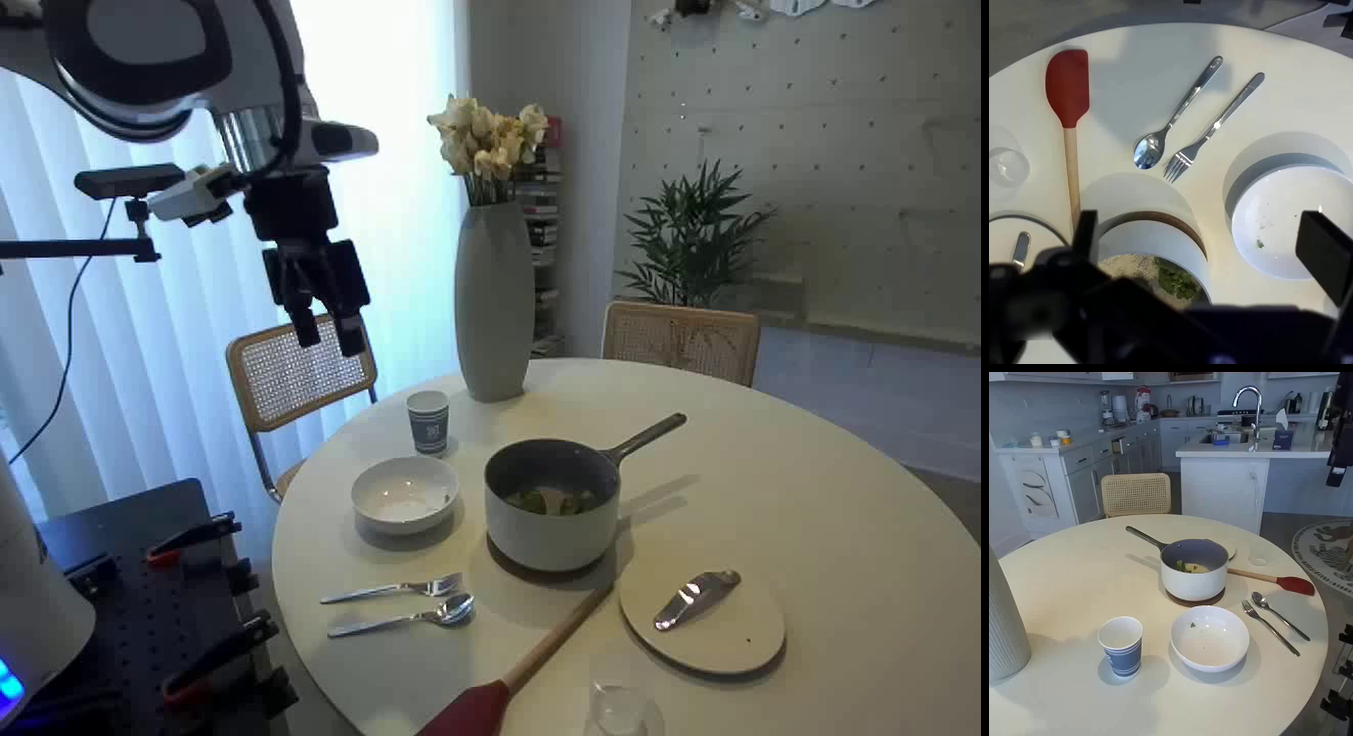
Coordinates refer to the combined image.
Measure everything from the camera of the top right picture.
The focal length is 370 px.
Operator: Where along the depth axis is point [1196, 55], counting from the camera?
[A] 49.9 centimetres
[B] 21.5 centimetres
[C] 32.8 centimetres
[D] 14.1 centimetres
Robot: [A]
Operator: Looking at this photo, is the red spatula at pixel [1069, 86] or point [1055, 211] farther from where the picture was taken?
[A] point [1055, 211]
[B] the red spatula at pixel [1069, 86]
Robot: [A]
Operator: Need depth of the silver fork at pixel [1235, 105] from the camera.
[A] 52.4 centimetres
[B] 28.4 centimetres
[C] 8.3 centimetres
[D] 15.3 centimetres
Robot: [A]
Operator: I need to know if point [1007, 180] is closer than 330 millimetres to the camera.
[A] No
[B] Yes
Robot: [A]
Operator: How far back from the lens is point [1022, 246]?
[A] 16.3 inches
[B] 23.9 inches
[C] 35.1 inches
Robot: [B]
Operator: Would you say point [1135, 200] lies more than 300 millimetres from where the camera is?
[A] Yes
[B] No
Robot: [A]
